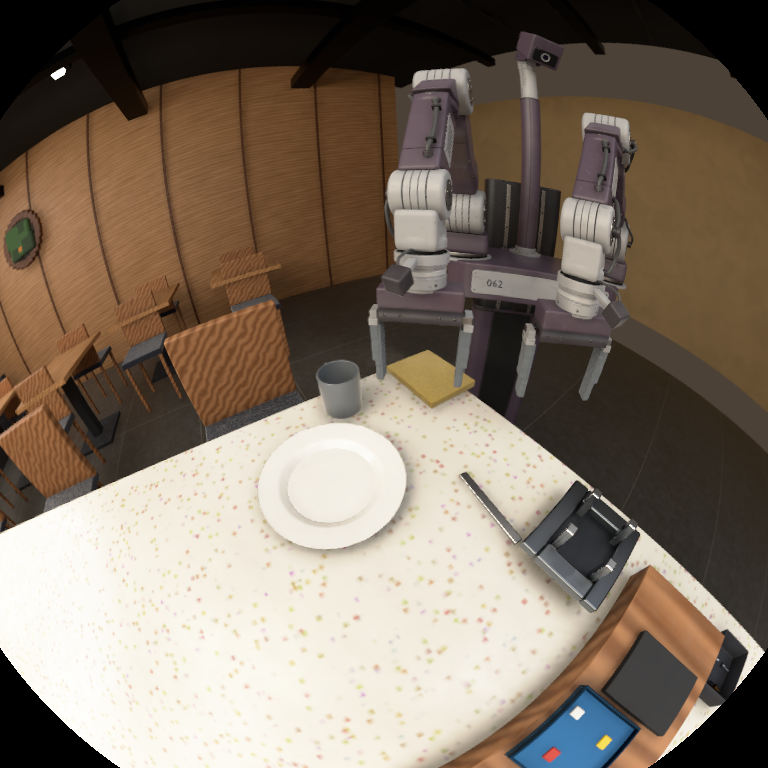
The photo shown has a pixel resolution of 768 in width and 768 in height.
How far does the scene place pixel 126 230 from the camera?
196.6 cm

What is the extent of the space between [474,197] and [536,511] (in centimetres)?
61.2

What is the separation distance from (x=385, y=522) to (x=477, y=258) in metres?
0.553

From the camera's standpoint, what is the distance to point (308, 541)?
0.358 metres

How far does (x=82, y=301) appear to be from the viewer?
6.391 ft

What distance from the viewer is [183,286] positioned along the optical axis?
279.2cm

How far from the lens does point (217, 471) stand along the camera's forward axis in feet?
1.575

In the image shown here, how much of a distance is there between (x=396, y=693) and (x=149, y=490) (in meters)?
0.587

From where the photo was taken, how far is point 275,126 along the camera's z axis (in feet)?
7.489

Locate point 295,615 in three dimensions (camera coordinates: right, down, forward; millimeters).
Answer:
(-122, 318, 280)

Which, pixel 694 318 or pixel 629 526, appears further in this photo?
pixel 694 318

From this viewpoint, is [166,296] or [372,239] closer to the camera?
[166,296]

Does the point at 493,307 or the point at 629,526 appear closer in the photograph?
the point at 629,526

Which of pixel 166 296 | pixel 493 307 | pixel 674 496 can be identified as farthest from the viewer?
pixel 166 296

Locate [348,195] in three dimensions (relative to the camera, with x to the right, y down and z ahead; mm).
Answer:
(-505, -2683, 3357)

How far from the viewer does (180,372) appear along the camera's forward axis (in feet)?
2.875

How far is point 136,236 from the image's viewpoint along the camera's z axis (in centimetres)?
209.2

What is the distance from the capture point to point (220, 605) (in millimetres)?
274

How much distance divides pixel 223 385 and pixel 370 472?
0.836 metres

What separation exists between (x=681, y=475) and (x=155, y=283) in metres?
4.930

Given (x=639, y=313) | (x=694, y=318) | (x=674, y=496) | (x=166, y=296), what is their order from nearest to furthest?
(x=674, y=496) < (x=166, y=296) < (x=694, y=318) < (x=639, y=313)

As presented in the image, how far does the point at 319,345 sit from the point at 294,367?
0.379 meters

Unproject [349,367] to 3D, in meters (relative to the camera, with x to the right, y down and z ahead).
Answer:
(-0.075, -0.036, 0.607)
